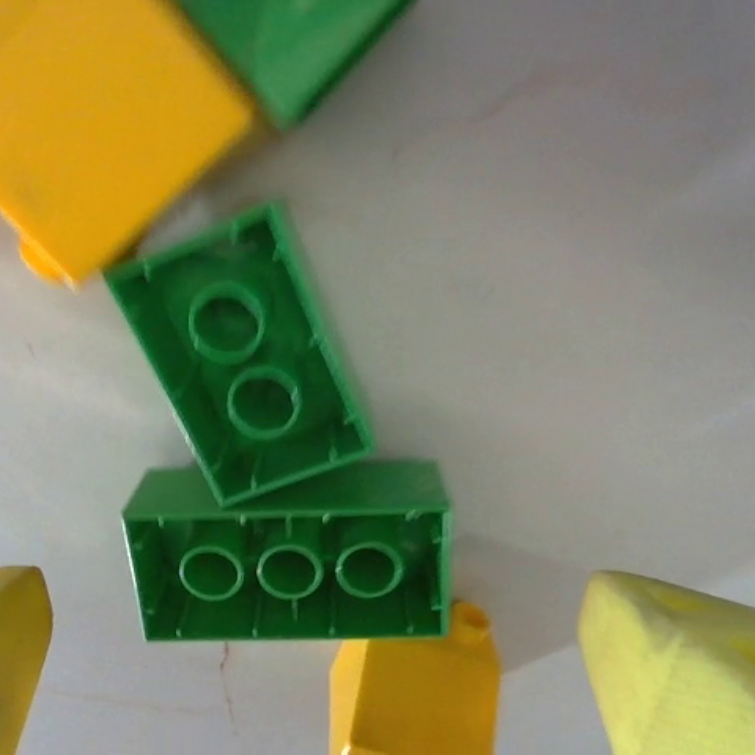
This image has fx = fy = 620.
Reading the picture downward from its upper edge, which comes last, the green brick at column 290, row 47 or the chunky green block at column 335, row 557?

the chunky green block

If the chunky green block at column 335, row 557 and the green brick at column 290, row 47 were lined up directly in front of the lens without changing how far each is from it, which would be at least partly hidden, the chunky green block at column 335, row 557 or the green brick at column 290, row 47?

the chunky green block

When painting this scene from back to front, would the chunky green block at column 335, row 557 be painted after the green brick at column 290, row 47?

no

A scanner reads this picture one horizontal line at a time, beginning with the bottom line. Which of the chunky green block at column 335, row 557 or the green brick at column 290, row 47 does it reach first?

the chunky green block

